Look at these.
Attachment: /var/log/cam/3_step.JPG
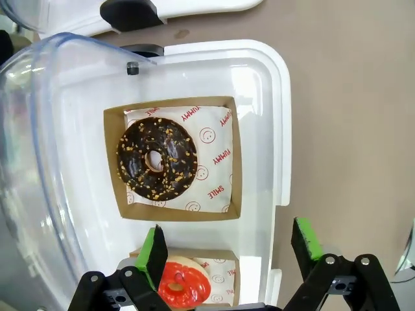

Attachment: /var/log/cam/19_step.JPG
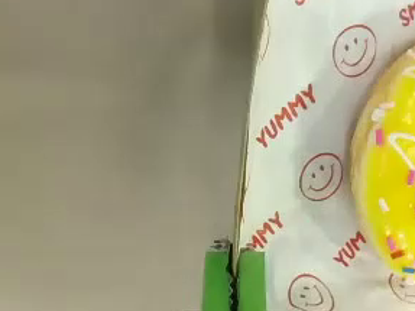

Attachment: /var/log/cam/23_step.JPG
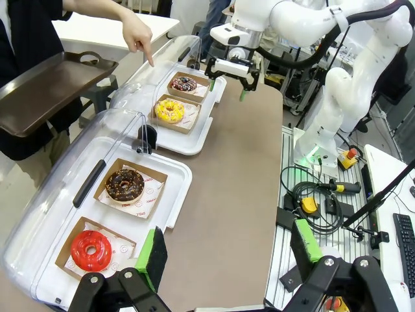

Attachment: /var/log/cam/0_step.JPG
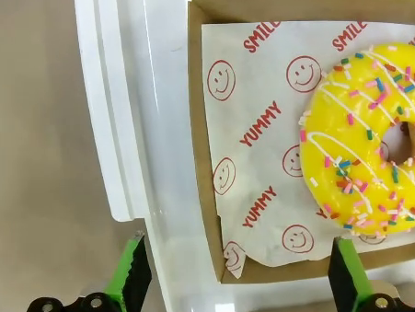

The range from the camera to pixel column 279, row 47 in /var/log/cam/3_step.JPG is 24 cm.
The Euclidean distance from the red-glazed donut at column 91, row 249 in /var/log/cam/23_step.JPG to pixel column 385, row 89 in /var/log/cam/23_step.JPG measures 263 cm.
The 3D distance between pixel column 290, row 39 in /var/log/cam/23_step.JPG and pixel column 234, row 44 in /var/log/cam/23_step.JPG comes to 13 cm.
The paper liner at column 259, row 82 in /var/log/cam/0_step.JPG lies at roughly 15 cm from the camera.
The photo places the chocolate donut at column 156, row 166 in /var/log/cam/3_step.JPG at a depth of 25 cm.
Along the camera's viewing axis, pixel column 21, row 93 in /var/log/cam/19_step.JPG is 32 cm out.
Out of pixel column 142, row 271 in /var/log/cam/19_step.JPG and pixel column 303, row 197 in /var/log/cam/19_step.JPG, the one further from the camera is pixel column 142, row 271 in /var/log/cam/19_step.JPG.
